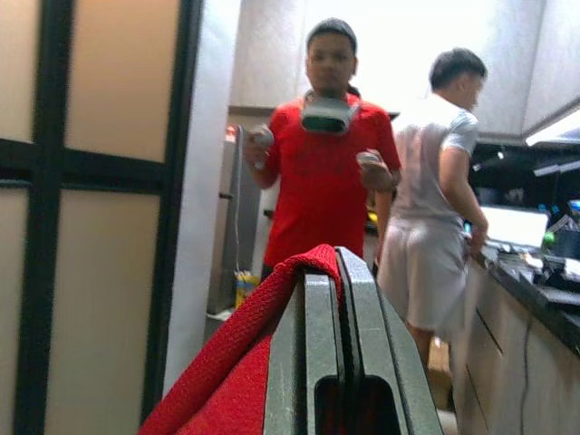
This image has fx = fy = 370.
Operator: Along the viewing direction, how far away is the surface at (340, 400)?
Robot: 6.8 centimetres
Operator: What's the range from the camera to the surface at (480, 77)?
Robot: 134.6 centimetres
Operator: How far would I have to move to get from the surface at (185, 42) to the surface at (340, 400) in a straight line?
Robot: 113.1 centimetres
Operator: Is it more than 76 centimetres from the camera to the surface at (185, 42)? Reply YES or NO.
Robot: YES
